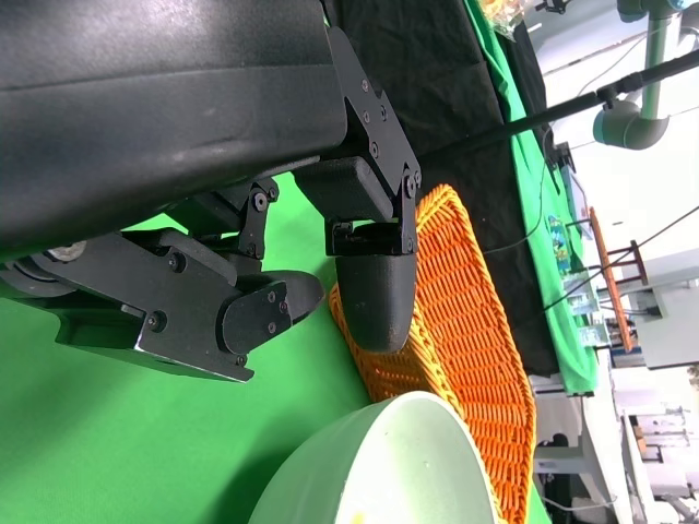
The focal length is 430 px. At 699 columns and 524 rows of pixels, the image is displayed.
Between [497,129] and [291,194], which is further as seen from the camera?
[497,129]

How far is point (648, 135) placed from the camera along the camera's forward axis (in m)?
1.235

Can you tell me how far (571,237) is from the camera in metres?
1.144

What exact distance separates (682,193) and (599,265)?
931mm

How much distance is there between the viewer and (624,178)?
5.533 ft

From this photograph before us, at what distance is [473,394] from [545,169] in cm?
71.2

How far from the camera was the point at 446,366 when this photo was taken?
0.467 meters

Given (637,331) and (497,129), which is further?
(637,331)

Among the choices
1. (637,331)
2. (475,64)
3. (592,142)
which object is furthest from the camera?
(592,142)

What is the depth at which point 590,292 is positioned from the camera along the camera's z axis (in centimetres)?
95.1

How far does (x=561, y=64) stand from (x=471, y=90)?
40.82 inches

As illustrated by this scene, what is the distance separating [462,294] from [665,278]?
3.994 feet

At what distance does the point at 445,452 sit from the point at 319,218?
0.203 metres

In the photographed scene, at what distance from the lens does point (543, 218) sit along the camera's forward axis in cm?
91.4

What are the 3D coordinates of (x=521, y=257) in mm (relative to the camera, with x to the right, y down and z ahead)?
(341, -12, 898)

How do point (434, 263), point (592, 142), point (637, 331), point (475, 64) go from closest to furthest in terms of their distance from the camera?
point (434, 263), point (475, 64), point (637, 331), point (592, 142)

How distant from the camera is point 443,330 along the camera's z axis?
18.19 inches

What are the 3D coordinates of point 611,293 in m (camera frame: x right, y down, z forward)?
(0.609, 0.073, 1.030)

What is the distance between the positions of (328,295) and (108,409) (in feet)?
0.603

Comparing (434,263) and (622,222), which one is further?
(622,222)

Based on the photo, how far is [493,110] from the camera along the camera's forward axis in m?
0.787

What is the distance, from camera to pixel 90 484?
17.9cm

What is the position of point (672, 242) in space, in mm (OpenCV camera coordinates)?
(1162, -74, 1574)
